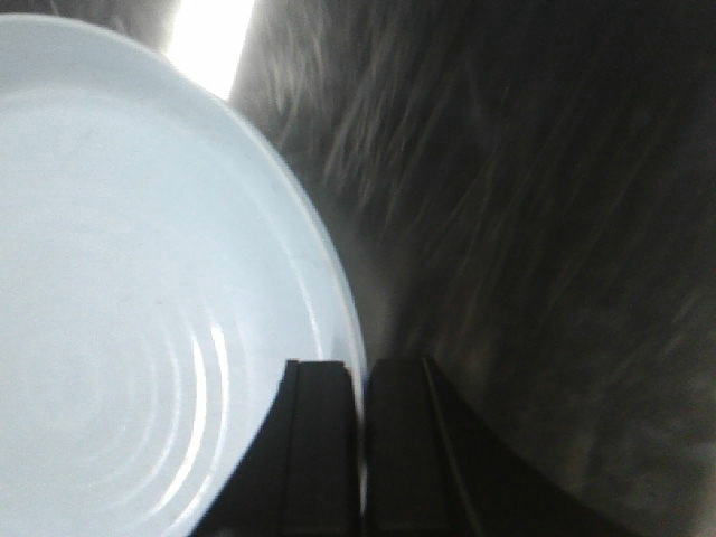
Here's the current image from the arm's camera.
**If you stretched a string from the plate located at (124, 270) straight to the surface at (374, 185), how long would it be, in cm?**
Roughly 7.7 cm

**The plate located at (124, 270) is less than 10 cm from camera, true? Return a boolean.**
False

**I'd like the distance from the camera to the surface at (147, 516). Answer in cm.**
Roughly 16.0 cm

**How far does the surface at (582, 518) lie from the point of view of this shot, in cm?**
Roughly 6.8 cm

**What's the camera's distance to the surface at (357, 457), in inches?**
Roughly 3.5 in

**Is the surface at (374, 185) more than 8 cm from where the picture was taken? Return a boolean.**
True

